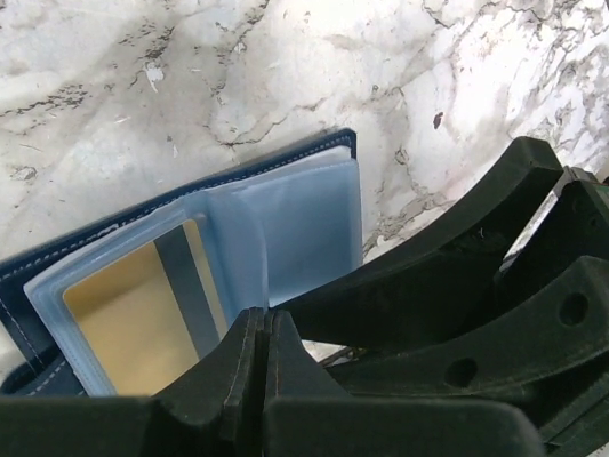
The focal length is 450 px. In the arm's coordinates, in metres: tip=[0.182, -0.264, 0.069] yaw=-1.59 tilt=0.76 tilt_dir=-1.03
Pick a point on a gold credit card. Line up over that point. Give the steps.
Gold credit card: at (134, 325)
Spot straight below the gripper: (201, 270)
Error right in the image ≈ -0.030 m
Error up in the image ≈ -0.013 m
Image right, in the arm's axes = (cos(yaw), sin(yaw)) = (cos(-1.59), sin(-1.59)) = (-0.019, -1.000)
Image up, in the arm's axes = (-sin(yaw), cos(yaw)) = (1.000, -0.019)
Move = error right × image right + error up × image up = -0.030 × (-0.019, -1.000) + (-0.013) × (1.000, -0.019) = (-0.012, 0.030) m
Goal = tip + move = (0.182, -0.264) + (-0.012, 0.030) = (0.170, -0.234) m
Length of the move = √((-0.012)² + 0.030²) = 0.032 m
Lined up before moving (within 0.02 m)? 0.032 ≥ 0.02, so no
